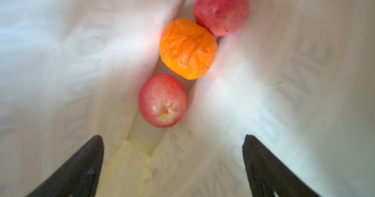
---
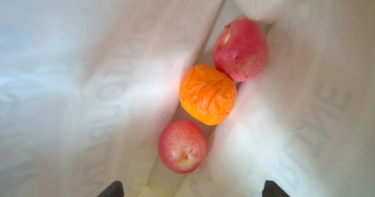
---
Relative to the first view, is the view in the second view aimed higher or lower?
higher
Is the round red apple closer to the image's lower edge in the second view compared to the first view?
yes
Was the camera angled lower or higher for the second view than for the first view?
higher
